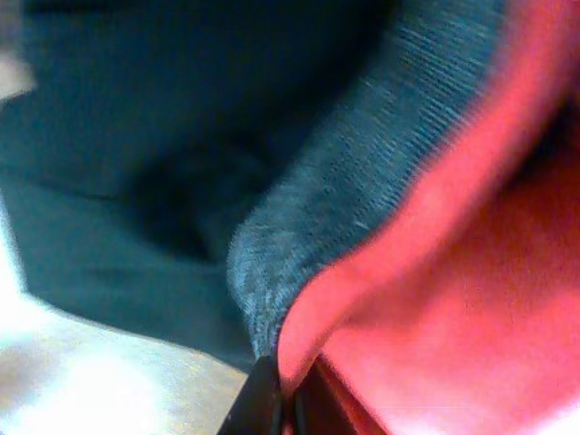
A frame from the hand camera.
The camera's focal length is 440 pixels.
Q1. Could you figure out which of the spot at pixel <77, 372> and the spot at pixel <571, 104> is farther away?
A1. It's the spot at pixel <77, 372>.

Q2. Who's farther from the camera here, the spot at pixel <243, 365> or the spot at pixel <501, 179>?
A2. The more distant is the spot at pixel <243, 365>.

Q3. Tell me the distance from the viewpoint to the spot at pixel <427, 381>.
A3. Approximately 0.158 meters.

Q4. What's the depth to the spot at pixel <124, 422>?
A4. The camera is 0.257 meters from the spot at pixel <124, 422>.

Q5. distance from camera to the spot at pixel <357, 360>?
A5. Roughly 0.160 meters from the viewpoint.

